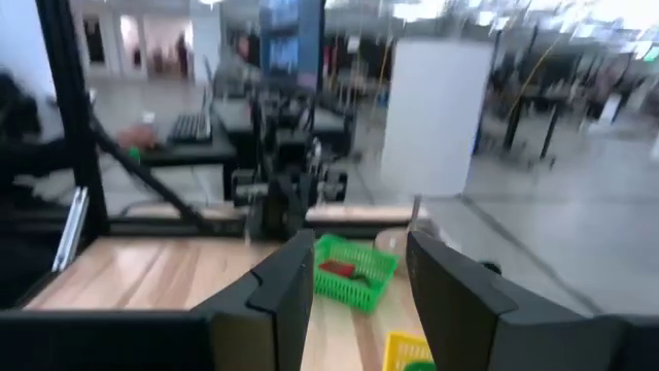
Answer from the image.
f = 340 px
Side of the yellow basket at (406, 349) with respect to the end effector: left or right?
The yellow basket lies to the gripper's right.
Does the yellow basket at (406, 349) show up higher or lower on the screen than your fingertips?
The yellow basket at (406, 349) is lower in the frame.
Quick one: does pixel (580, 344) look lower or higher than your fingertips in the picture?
Pixel (580, 344) is lower in the picture.
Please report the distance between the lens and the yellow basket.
The yellow basket lies at roughly 16.9 in from the camera.
